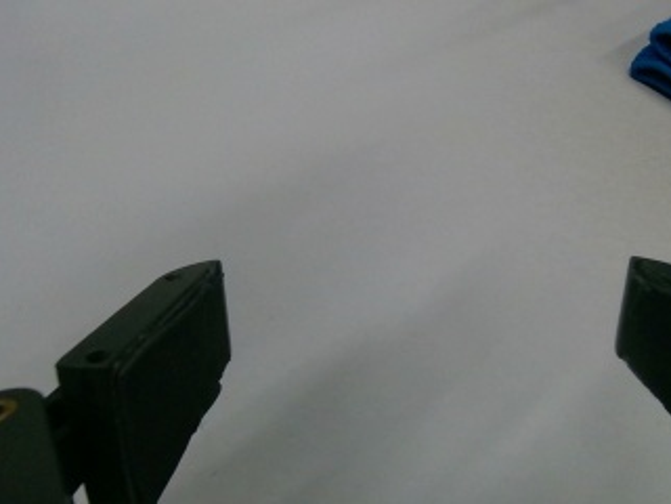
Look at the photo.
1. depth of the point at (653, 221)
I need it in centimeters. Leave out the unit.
16.8
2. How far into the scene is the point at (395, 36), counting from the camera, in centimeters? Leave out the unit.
23.7
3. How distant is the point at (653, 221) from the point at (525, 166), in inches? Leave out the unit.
2.1
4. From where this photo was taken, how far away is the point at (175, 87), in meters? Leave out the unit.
0.214
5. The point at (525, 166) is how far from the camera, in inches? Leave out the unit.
7.3
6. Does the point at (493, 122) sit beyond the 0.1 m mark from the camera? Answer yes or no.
yes
